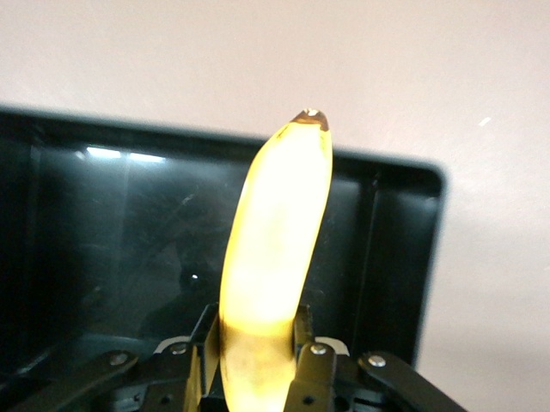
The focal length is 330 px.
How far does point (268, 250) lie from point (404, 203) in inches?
6.75

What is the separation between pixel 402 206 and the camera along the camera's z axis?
263 mm

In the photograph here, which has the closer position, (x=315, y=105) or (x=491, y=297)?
(x=315, y=105)

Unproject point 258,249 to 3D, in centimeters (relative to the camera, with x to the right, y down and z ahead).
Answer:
(-0.7, 1.5, 12.7)

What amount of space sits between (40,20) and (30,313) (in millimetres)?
253

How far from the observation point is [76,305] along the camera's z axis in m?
0.30

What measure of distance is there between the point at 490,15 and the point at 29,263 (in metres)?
0.46

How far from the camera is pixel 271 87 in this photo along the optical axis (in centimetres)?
28.3

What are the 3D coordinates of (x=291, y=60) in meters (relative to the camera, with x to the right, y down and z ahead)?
(0.012, -0.127, 0.281)

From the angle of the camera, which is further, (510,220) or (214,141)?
(510,220)

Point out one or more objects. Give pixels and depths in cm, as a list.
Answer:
- tray (104,224): 29.1 cm
- banana (275,241): 12.5 cm

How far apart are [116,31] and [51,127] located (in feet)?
0.32

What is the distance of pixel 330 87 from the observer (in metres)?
0.28

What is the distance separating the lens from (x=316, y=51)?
0.922 ft

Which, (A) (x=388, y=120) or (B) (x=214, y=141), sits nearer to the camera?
(B) (x=214, y=141)

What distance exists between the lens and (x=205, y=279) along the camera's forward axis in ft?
0.97

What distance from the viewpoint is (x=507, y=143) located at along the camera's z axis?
0.959 ft

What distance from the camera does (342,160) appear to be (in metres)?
0.25
